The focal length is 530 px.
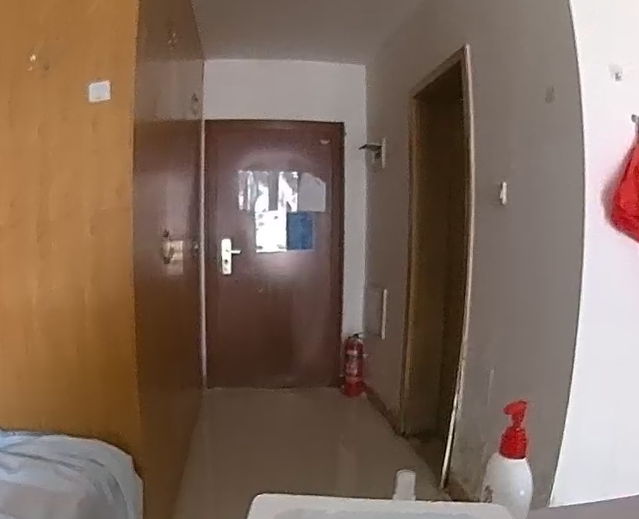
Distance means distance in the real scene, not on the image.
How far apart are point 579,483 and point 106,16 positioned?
1.995m

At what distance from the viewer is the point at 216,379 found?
3844 mm

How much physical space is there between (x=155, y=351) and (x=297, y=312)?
7.485 feet

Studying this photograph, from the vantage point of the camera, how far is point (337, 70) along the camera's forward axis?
3.975m

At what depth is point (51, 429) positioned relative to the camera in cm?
132.2

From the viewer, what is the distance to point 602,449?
146.9cm

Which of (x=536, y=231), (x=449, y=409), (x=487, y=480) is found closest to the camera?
(x=487, y=480)

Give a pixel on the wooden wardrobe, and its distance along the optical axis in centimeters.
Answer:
[51, 142], 130.9 centimeters

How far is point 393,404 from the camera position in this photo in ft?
10.344

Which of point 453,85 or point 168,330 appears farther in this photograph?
point 453,85

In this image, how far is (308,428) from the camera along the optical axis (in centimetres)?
305.1

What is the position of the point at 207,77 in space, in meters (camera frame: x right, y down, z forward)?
(-0.792, -1.420, 3.822)

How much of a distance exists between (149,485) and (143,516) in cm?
14.2

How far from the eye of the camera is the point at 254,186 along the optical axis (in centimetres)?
388.3

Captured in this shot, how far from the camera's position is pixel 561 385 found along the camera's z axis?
1.496m

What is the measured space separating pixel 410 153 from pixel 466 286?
1.021 m

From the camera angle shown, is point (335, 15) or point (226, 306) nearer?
point (335, 15)

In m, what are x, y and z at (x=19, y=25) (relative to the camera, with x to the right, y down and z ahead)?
(-0.820, -0.760, 1.281)
